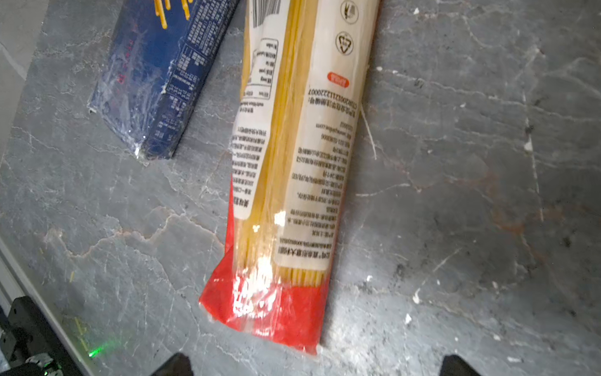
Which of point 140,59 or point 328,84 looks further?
point 140,59

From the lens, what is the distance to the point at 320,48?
150 millimetres

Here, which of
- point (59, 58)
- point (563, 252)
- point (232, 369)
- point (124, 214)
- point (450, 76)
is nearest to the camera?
point (563, 252)

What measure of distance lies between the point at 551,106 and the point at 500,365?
0.410ft

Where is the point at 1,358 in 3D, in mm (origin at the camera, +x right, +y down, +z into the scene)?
(-328, 177, 318)

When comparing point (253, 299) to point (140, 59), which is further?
point (140, 59)

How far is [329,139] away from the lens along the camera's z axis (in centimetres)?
15.1

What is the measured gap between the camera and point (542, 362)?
124 mm

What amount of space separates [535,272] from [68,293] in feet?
1.307

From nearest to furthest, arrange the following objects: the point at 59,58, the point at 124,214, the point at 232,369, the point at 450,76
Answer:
the point at 450,76, the point at 232,369, the point at 124,214, the point at 59,58

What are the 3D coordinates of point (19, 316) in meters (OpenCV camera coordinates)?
(-0.304, 0.132, 0.315)

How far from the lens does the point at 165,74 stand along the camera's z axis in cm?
20.5

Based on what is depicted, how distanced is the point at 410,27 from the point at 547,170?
0.340 feet

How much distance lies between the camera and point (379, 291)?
0.161 meters

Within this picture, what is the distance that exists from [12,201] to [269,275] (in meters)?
0.384

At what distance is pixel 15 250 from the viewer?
13.62 inches

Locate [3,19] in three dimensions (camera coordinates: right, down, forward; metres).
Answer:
(-0.362, -0.193, 0.381)

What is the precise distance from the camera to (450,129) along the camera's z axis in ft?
0.494

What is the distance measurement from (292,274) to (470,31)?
15.7 centimetres

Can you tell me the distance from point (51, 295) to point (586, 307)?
0.447 metres

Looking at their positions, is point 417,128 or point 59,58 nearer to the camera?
point 417,128

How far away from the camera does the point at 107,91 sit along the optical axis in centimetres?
22.1

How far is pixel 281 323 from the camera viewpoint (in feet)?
0.507
